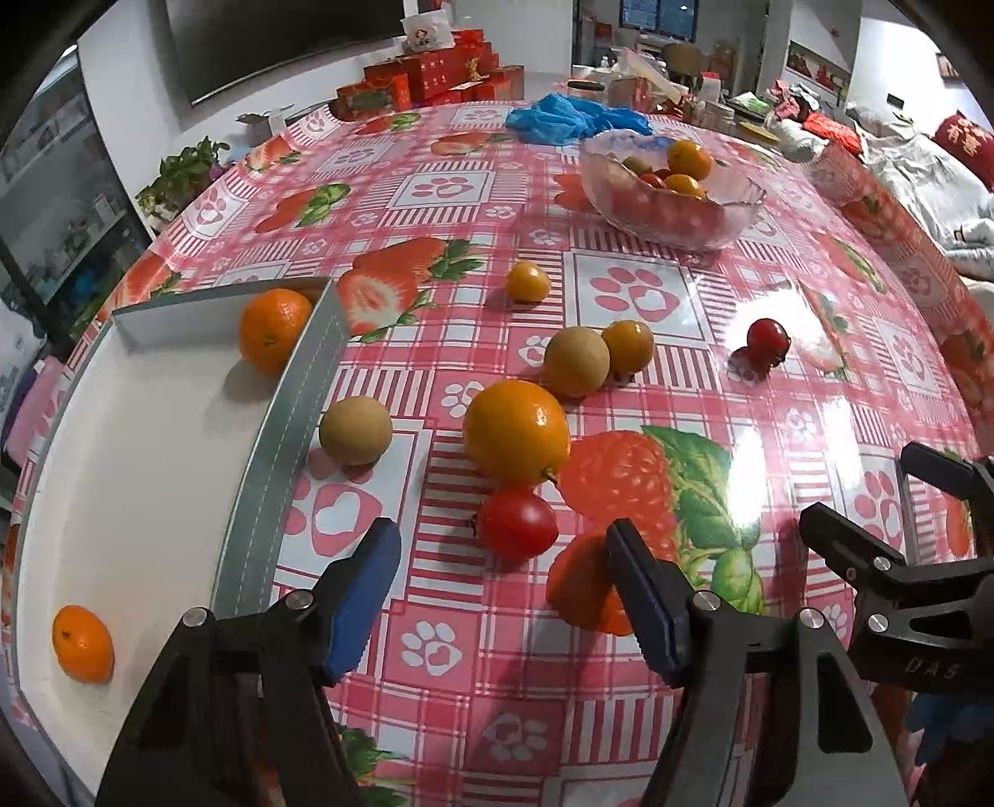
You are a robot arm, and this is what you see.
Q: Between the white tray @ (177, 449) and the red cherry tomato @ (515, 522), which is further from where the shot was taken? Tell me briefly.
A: The white tray is deeper.
